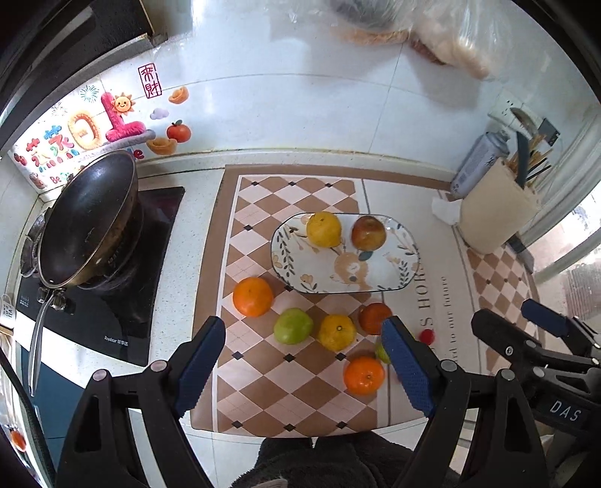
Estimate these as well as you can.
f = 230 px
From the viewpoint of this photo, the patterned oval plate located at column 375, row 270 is 0.40 meters away.
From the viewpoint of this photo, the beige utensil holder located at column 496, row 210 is 0.35 meters away.
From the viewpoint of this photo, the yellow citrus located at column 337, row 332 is 0.31 meters away.
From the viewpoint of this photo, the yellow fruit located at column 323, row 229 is 0.37 meters away.
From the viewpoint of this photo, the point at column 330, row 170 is 0.51 meters away.
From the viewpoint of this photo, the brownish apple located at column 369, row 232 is 0.37 meters away.
